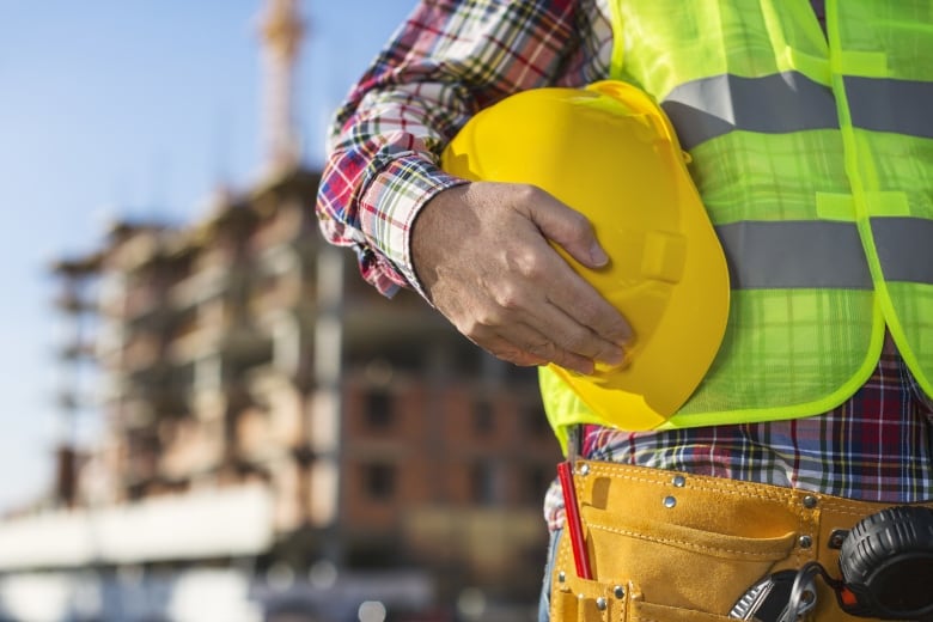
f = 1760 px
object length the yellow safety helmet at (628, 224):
0.26 m
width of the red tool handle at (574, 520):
0.01 m
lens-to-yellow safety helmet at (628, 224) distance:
1.37 m
